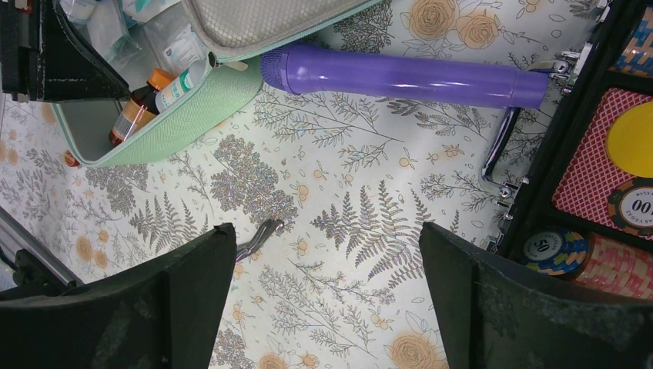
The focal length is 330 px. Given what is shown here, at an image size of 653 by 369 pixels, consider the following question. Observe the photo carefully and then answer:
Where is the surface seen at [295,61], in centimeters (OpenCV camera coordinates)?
(-3.0, -10.9, 28.7)

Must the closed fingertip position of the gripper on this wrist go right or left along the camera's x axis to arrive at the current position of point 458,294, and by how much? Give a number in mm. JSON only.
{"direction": "right", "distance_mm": 41}

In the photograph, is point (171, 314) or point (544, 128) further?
point (544, 128)

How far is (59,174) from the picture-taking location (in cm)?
51.5

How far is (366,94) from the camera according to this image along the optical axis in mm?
287

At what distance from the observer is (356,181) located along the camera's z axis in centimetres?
32.7

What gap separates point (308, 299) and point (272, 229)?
0.282 feet

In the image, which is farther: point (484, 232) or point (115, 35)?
point (115, 35)

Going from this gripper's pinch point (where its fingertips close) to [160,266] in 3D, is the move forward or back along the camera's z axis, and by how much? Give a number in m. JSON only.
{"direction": "back", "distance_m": 0.057}

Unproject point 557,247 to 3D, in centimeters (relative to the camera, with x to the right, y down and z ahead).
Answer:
(16.3, 4.2, 23.7)

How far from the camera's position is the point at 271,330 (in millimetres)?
389

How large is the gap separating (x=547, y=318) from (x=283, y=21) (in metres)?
0.267

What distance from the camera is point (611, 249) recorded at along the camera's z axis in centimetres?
21.9

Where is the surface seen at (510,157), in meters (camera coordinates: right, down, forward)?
(0.149, -0.026, 0.271)

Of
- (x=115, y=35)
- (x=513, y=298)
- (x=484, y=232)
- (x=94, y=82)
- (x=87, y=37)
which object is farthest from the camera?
(x=87, y=37)

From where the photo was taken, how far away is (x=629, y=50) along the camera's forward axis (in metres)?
0.204

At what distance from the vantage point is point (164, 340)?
0.279 ft

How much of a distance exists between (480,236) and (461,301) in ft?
0.677

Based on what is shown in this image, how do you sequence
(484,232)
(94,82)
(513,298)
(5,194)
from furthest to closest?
(5,194), (94,82), (484,232), (513,298)

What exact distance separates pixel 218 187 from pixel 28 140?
0.393 metres

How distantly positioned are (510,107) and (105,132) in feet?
1.430

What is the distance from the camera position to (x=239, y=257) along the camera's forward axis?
15.37 inches

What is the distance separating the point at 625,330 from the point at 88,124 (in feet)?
1.569

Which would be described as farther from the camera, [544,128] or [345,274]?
[345,274]

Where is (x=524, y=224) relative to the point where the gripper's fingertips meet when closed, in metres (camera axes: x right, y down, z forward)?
(0.142, 0.008, 0.089)

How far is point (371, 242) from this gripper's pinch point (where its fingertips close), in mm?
187

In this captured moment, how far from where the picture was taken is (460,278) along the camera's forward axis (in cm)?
10.3
